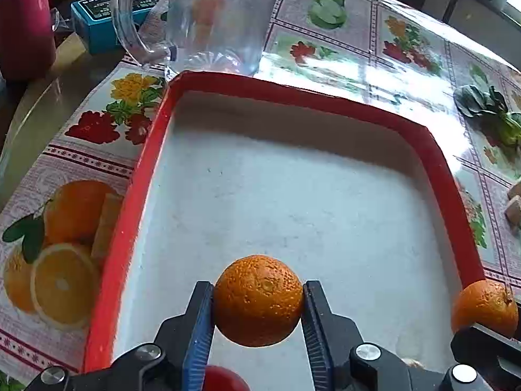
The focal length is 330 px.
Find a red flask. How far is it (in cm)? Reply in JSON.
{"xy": [20, 17], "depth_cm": 21.4}
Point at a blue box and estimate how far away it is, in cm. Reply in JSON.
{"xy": [98, 17], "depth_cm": 24.2}
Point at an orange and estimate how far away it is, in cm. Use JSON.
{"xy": [258, 301], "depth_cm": 10.4}
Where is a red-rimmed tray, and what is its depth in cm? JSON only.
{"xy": [442, 161], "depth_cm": 21.9}
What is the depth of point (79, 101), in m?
0.22
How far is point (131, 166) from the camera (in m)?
0.20
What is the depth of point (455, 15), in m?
1.13
